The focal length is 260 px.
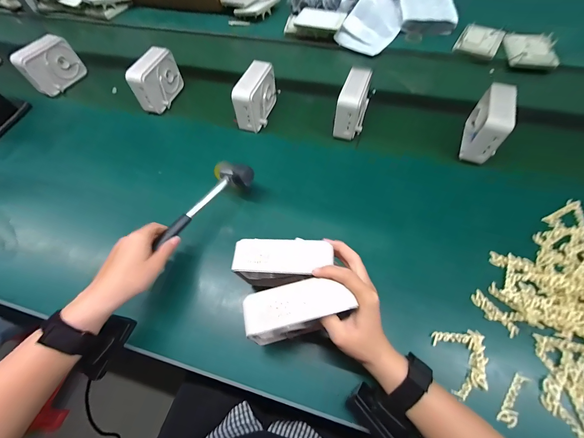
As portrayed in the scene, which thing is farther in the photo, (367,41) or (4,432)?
(367,41)

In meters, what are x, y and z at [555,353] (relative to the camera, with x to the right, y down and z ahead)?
(0.339, 0.172, 0.335)

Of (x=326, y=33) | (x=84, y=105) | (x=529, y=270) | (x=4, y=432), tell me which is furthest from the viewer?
(x=326, y=33)

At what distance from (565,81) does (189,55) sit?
118.3 cm

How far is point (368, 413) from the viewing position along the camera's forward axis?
28.7 cm

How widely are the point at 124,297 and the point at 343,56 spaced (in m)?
0.819

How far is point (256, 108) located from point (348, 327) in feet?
1.514

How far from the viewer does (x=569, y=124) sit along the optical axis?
0.591 meters

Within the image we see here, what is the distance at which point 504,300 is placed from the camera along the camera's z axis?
367mm

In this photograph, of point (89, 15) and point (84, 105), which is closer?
point (84, 105)

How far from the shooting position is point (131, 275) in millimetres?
330

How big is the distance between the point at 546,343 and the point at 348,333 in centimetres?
28.2

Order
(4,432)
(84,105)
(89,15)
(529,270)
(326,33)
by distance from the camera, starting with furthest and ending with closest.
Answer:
1. (89,15)
2. (326,33)
3. (84,105)
4. (529,270)
5. (4,432)

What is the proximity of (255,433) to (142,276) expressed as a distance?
29.5 cm

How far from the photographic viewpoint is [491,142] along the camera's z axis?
459 millimetres

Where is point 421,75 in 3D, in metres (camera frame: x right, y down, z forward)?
(0.339, -0.375, 0.682)

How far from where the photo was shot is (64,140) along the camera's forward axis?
589 millimetres

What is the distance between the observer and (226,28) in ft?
2.715

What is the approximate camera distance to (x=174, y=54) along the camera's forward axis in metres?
1.024

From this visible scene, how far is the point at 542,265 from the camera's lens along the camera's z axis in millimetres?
383

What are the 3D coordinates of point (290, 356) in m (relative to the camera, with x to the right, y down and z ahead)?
(-0.003, 0.202, 0.382)

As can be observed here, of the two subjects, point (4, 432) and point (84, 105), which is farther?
point (84, 105)

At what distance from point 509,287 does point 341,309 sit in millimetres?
275
